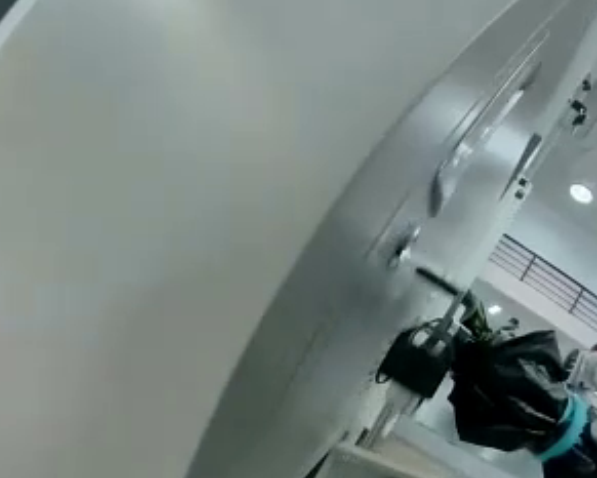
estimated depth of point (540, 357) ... 0.20 m.
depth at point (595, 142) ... 3.95 m.
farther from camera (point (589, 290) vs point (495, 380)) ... Point (589, 290).
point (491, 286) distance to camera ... 5.71 m.
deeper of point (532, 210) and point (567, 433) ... Point (532, 210).
